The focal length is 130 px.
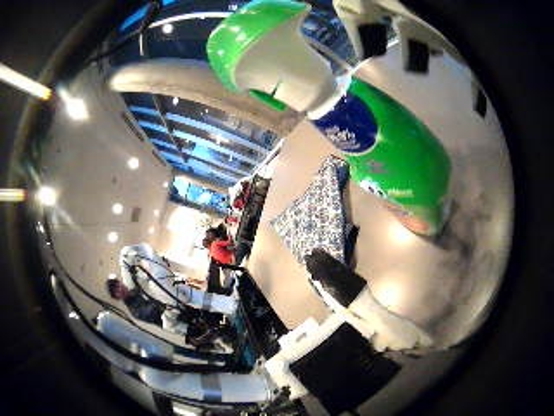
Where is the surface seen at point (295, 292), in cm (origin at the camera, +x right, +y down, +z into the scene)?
(5.5, 24.1, 32.4)

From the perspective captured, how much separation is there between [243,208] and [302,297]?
1.590m

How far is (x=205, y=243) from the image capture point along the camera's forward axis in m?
2.270

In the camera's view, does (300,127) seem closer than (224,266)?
Yes

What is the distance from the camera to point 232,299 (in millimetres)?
570

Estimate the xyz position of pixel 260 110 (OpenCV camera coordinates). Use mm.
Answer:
(-178, -1137, 1349)

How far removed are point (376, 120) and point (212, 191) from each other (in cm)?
638.2

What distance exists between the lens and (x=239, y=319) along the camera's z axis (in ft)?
1.535

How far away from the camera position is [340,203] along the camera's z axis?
0.862 feet

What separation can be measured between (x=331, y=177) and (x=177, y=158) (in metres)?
5.954

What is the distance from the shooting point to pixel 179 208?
510.8cm

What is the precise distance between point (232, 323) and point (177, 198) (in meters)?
6.415

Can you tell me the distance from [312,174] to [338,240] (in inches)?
11.09

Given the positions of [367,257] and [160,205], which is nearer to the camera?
[367,257]

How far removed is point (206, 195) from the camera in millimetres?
5599

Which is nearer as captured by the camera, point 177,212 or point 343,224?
point 343,224

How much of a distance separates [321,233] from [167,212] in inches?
265.85

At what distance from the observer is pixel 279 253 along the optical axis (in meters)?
0.479

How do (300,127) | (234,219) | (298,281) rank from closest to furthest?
(298,281) → (300,127) → (234,219)

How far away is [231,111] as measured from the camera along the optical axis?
4.547 feet

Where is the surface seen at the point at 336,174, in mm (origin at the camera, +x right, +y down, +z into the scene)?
(148, -76, 298)

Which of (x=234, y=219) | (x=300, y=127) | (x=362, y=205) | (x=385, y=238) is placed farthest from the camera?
(x=234, y=219)

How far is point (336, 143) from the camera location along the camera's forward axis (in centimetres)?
7.6
